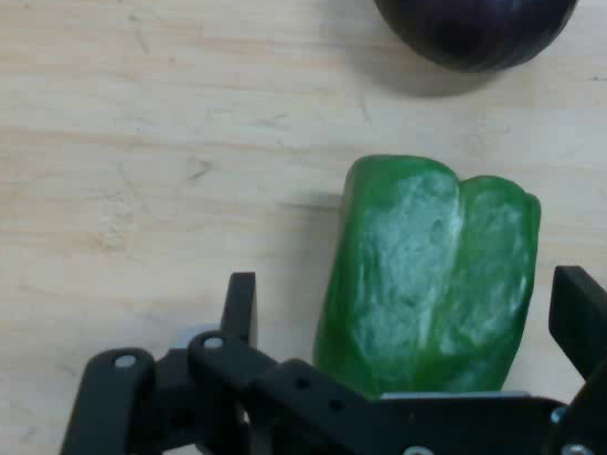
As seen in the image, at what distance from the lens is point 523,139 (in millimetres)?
274

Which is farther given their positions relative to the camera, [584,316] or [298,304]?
[298,304]

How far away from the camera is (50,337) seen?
0.845 feet

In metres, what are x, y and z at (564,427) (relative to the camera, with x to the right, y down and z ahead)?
(0.039, 0.030, 0.101)

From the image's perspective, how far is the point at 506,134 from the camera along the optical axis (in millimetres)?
275

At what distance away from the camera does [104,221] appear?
0.268m

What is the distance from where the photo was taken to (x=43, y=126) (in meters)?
0.279

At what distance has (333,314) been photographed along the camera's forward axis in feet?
0.664

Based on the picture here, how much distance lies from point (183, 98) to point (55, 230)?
7.5 centimetres

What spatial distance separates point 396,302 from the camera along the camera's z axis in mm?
196

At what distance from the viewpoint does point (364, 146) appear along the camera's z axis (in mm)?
275

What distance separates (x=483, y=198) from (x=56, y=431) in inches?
6.86

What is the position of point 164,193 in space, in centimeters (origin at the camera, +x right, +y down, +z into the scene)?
(-5.6, -1.4, 27.1)

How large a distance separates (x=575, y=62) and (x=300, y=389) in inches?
8.86

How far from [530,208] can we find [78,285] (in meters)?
0.169

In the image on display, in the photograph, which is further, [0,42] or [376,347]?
[0,42]

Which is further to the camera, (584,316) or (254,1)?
(254,1)

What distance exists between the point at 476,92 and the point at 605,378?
18.4 centimetres

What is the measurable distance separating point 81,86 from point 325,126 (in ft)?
0.345

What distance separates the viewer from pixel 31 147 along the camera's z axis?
277 millimetres

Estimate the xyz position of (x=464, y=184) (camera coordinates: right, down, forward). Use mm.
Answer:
(50, -13, 209)

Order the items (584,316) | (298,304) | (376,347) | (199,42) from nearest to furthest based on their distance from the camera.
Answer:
(584,316)
(376,347)
(298,304)
(199,42)

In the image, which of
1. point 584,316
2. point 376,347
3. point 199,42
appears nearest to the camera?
point 584,316
